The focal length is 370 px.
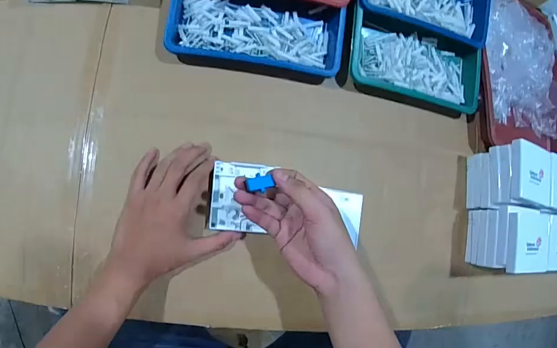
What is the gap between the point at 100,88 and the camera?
1.485 feet

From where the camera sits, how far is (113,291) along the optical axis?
0.358 metres

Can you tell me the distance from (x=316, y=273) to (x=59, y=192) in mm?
347

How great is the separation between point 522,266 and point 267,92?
443mm

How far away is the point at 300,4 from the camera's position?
492mm

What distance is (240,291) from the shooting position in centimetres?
45.9

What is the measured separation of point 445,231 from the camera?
54.0 centimetres

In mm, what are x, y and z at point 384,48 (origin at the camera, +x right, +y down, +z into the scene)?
(165, -194, 524)

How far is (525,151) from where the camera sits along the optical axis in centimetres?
45.0

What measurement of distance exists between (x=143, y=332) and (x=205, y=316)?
88 millimetres

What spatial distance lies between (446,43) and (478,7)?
0.096m

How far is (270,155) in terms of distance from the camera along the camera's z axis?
0.492m

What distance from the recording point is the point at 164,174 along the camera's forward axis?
0.424 meters

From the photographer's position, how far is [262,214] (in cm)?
39.4

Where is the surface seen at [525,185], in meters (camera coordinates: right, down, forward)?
(0.358, 0.006, 0.439)

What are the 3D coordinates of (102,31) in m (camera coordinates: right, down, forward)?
(-0.248, -0.215, 0.458)
